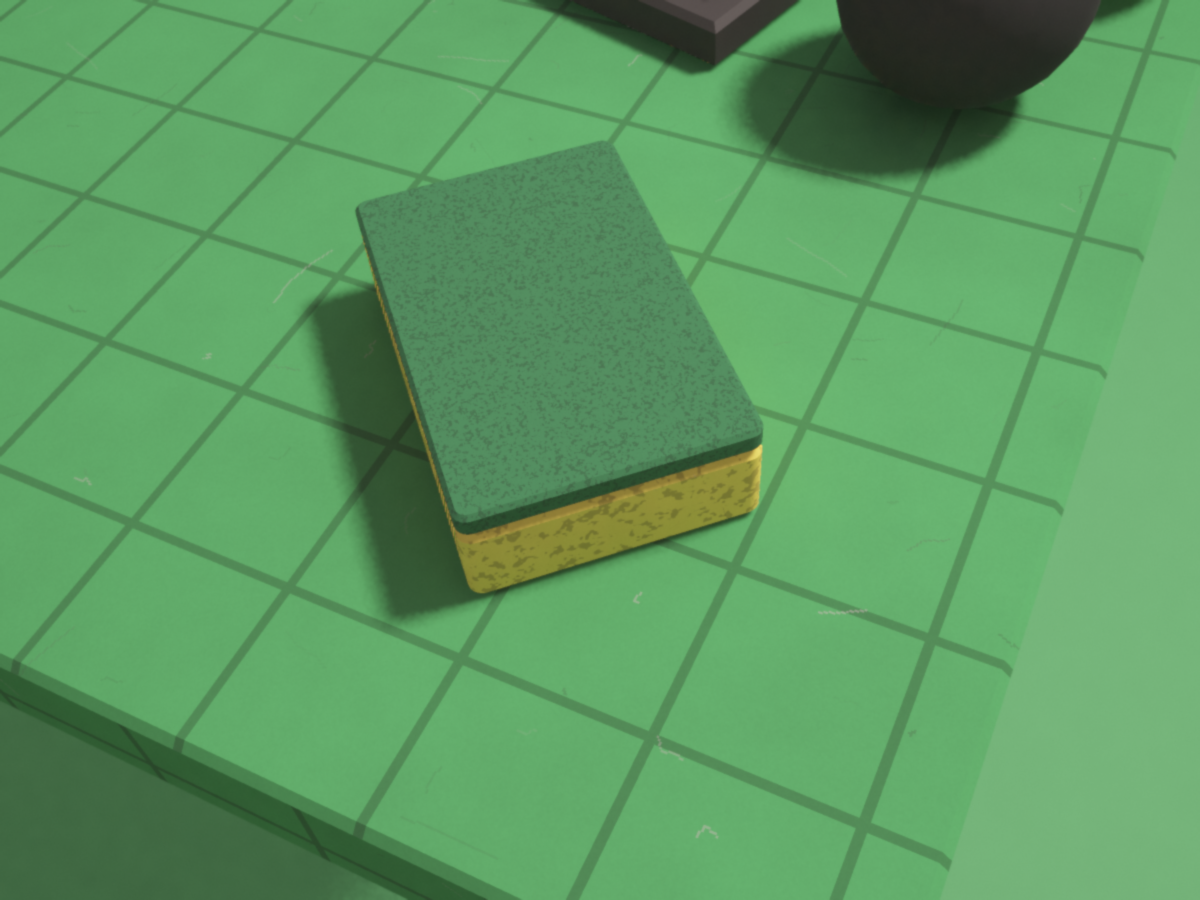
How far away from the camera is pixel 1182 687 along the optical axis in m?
1.226

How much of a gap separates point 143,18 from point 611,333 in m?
0.223

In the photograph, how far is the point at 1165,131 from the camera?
33.5cm

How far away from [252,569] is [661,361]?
0.095 metres

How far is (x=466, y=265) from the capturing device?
10.99 inches

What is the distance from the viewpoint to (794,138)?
342 millimetres

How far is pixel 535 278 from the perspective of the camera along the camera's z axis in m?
0.275

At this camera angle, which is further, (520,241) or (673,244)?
(673,244)

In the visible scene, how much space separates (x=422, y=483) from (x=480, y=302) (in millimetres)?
41

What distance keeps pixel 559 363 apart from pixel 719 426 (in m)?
0.036

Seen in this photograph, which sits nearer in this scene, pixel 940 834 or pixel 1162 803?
pixel 940 834

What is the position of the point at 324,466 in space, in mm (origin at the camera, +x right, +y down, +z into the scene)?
(-60, 4, 282)

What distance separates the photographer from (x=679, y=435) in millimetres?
246

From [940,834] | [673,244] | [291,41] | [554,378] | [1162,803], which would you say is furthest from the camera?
[1162,803]

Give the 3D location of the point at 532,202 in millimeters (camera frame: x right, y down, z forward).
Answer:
(-15, -56, 291)

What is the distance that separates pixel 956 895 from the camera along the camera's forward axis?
1.118 meters

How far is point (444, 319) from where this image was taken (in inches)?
10.61

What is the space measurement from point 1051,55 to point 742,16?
88 mm

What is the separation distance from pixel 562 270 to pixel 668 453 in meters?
0.055

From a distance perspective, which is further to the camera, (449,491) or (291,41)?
(291,41)

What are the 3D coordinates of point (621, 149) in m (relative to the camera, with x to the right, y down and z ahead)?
(0.006, -0.080, 0.344)

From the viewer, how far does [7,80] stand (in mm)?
380

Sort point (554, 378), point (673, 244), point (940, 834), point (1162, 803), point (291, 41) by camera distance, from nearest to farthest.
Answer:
1. point (940, 834)
2. point (554, 378)
3. point (673, 244)
4. point (291, 41)
5. point (1162, 803)
